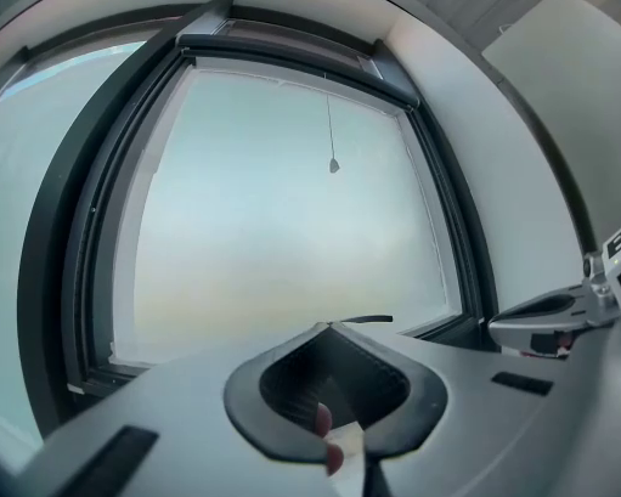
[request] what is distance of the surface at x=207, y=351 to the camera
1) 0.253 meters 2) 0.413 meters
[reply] 1
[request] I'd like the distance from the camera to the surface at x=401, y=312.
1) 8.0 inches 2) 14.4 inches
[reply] 2
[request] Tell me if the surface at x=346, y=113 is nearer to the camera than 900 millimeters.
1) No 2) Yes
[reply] 2
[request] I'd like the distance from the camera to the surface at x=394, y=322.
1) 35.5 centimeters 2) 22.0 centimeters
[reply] 1
